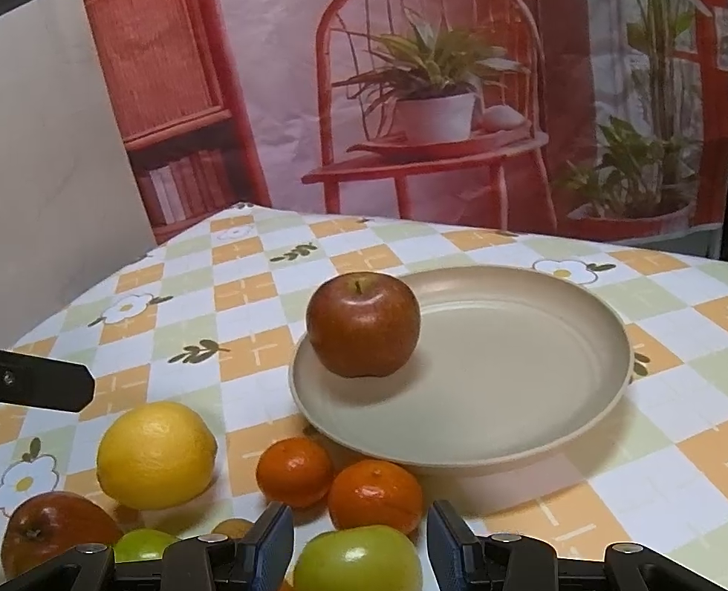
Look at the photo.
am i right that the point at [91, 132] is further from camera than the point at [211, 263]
yes
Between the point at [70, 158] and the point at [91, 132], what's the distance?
77mm
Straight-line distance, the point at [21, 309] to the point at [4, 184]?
322mm
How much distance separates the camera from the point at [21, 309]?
1203mm
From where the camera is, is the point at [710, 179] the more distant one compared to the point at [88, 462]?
yes
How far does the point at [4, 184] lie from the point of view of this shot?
1078mm
